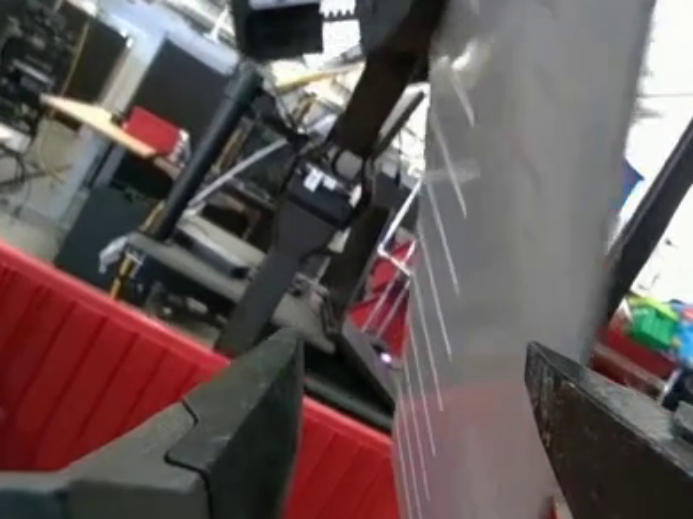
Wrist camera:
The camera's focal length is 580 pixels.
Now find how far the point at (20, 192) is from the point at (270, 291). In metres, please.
4.050 metres
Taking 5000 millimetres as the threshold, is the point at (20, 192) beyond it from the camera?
no
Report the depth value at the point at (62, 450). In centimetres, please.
57.3 centimetres
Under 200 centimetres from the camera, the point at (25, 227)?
no
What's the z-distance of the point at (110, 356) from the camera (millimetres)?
580 millimetres
